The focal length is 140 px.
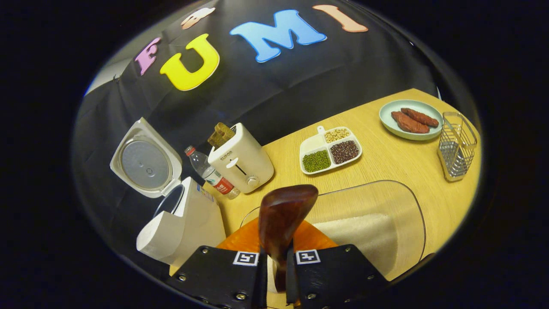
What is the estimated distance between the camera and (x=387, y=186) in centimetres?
17.6

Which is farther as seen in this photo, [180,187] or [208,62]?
[208,62]

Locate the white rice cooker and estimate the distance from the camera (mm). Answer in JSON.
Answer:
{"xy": [188, 223], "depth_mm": 174}

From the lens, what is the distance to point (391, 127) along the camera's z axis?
0.742 feet

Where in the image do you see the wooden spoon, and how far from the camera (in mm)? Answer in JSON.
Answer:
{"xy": [285, 214], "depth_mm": 65}

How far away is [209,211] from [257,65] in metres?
0.576

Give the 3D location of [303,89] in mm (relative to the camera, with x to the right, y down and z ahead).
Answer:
(110, -302, 481)

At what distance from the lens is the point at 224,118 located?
56.8 cm

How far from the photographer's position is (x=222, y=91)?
19.47 inches

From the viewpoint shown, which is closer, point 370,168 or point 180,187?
point 370,168

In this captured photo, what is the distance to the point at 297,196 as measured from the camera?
6.5cm

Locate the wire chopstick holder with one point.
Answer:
[457,145]

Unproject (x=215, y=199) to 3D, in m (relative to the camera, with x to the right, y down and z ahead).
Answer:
(-0.160, 0.128, 0.328)

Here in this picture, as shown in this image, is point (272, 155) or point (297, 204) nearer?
point (297, 204)

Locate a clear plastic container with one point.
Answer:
[399,192]

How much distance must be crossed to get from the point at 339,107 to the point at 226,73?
1.645 ft

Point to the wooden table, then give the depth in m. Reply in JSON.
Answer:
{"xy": [386, 159], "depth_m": 0.216}

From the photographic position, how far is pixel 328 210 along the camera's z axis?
0.210 m

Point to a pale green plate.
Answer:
(410,119)

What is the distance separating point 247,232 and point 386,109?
46.5 cm

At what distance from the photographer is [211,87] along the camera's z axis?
48.1cm

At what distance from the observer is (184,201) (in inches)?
8.35

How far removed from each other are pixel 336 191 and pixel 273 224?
204 mm
